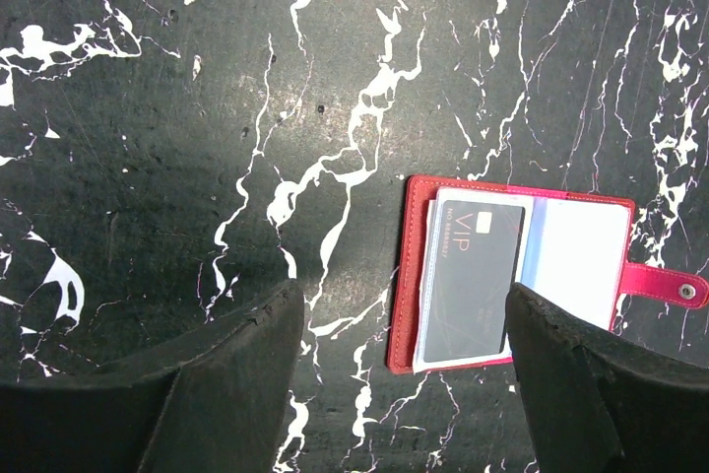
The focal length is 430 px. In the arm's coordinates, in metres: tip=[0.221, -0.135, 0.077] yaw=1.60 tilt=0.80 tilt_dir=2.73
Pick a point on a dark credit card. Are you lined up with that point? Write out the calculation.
Dark credit card: pixel (477, 255)
Going straight down, the gripper lands at: (351, 257)
Error right in the image ≈ 0.064 m
Error up in the image ≈ -0.002 m
Image right, in the arm's axes = (cos(yaw), sin(yaw)) = (cos(1.60), sin(1.60)) = (-0.029, 1.000)
Image up, in the arm's axes = (-sin(yaw), cos(yaw)) = (-1.000, -0.029)
Move = error right * image right + error up * image up = 0.064 * (-0.029, 1.000) + (-0.002) * (-1.000, -0.029) = (0.000, 0.064) m
Goal = tip + move = (0.221, -0.135) + (0.000, 0.064) = (0.221, -0.071) m
Distance to move = sqrt(0.000^2 + 0.064^2) = 0.064 m
Lined up (within 0.02 m)? 0.064 >= 0.02, so no
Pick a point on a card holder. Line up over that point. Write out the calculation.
Card holder: pixel (671, 286)
Going straight down, the gripper lands at: (351, 257)
Error right in the image ≈ 0.203 m
Error up in the image ≈ -0.031 m
Image right, in the arm's axes = (cos(yaw), sin(yaw)) = (cos(1.60), sin(1.60)) = (-0.029, 1.000)
Image up, in the arm's axes = (-sin(yaw), cos(yaw)) = (-1.000, -0.029)
Move = error right * image right + error up * image up = 0.203 * (-0.029, 1.000) + (-0.031) * (-1.000, -0.029) = (0.025, 0.204) m
Goal = tip + move = (0.221, -0.135) + (0.025, 0.204) = (0.246, 0.069) m
Distance to move = sqrt(0.025^2 + 0.204^2) = 0.206 m
Lined up before the move (within 0.02 m)? 0.206 >= 0.02, so no
